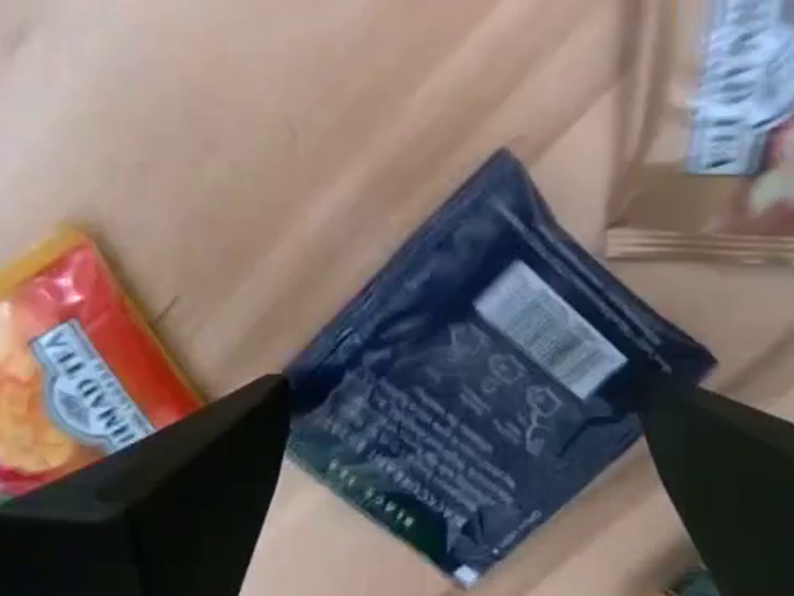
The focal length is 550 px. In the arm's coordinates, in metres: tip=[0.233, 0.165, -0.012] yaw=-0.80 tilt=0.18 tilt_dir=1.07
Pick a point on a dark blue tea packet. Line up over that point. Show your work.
Dark blue tea packet: pixel (467, 376)
Going straight down, the gripper lands at: (471, 401)
Error right in the picture: about -0.001 m
Error up in the picture: about 0.006 m
Picture right, in the arm's axes = (cos(yaw), sin(yaw)) = (cos(-0.80), sin(-0.80)) = (0.697, -0.717)
Picture up, in the arm's axes = (-sin(yaw), cos(yaw)) = (0.717, 0.697)
Move = error right * picture right + error up * picture up = -0.001 * (0.697, -0.717) + 0.006 * (0.717, 0.697) = (0.004, 0.005) m
Target = tip + move = (0.233, 0.165) + (0.004, 0.005) = (0.237, 0.170) m
Length of the move = sqrt(0.004^2 + 0.005^2) = 0.006 m
Already lined up (within 0.02 m)? 0.006 < 0.02, so yes
